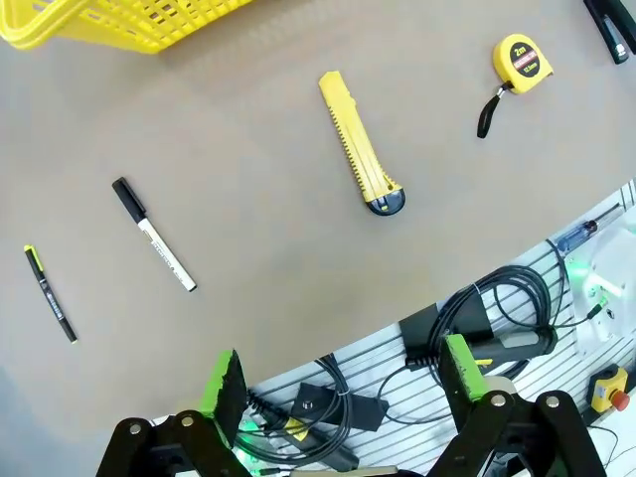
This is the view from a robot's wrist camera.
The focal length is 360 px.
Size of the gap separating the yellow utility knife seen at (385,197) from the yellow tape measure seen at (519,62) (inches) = 3.8 inches
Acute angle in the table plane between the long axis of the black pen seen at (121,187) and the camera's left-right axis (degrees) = 56°
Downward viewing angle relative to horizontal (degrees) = 79°
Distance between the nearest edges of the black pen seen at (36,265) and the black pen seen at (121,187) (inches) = 5.9 inches
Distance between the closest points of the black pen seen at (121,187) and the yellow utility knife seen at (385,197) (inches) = 7.3 inches
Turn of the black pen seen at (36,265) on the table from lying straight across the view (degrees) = 68°
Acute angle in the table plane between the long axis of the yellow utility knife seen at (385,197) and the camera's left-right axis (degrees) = 62°
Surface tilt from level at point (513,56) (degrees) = 2°
